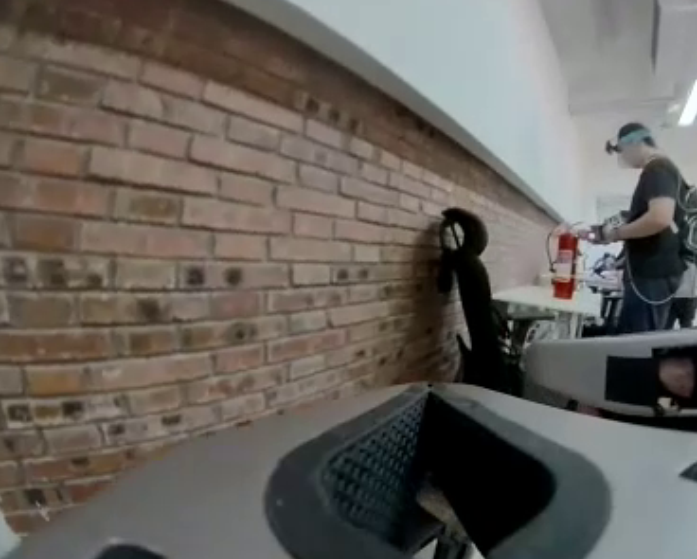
**Question:** In the actual world, the spot at column 169, row 283 is how far from the spot at pixel column 466, row 287? Answer in inches.
**Answer:** Roughly 29.1 inches in a straight line.

**Question:** For this image, determine the depth of the white table at pixel column 535, row 300. Answer in inches.
**Answer:** 54.0 inches.

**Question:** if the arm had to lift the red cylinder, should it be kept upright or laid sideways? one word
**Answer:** Upright

**Question:** What's the camera depth reading for the red fire extinguisher at pixel column 563, row 262? Answer in inches.
**Answer:** 55.1 inches from the camera.

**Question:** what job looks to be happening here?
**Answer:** Someone wearing head-mounted gear is working with their hands at a red fire extinguisher on a table.

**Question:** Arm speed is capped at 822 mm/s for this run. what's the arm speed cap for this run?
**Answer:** The arm speed cap is 822 mm/s.

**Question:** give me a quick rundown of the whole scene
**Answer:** It's an indoor room with a long brick wall on the left and a white surface above it. A grey panel with a dark recessed opening fills the foreground, with a black curved object standing by the wall behind it. On the right, a person in a dark t-shirt stands at a white table.

